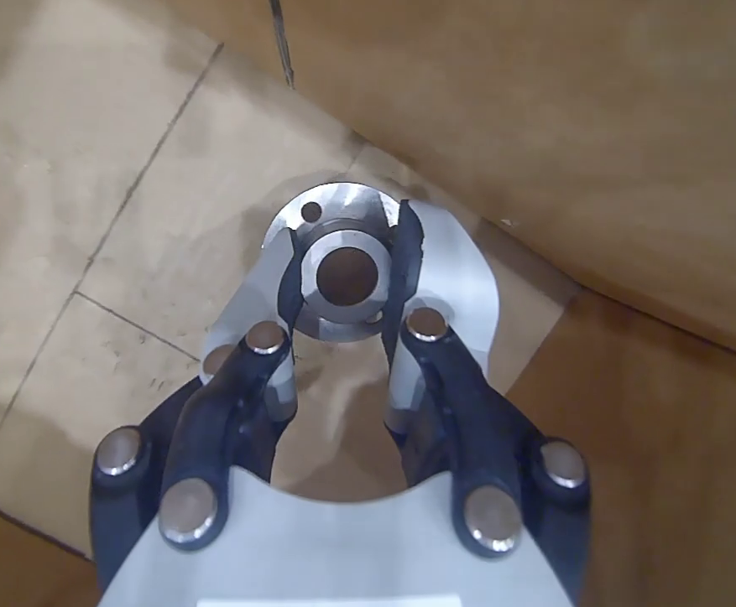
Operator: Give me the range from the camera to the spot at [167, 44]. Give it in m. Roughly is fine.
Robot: Roughly 0.12 metres from the viewpoint.
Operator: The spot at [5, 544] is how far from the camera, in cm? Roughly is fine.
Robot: I'd estimate 17 centimetres.
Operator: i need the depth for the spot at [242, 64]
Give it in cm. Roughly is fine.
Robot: It's about 13 centimetres away.
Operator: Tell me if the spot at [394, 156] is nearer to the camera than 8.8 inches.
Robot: yep
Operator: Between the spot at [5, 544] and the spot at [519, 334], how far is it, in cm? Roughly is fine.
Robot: Looks like 24 centimetres.
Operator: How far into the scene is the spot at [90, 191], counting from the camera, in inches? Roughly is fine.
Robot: Maybe 5 inches.
